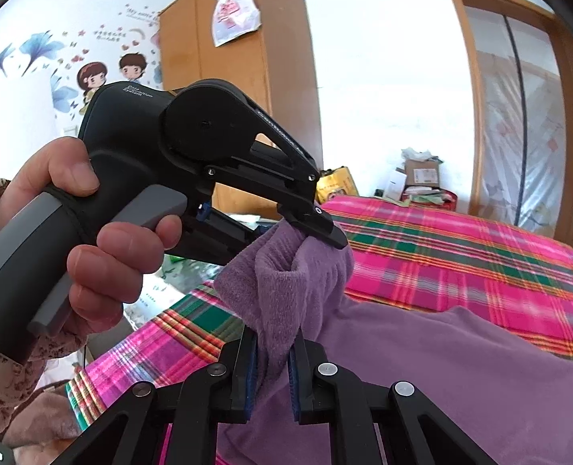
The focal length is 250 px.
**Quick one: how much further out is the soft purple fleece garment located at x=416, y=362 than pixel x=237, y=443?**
~4.0 centimeters.

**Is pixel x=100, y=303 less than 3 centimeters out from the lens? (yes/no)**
No.

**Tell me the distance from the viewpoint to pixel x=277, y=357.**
~8.9 centimeters.

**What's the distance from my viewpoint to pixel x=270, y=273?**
~10.1 centimeters.

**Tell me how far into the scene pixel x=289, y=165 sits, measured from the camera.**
~13.7 centimeters.

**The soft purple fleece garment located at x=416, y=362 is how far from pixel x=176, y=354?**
~23.5 centimeters.

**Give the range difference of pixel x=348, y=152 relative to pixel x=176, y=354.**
~124.8 centimeters.

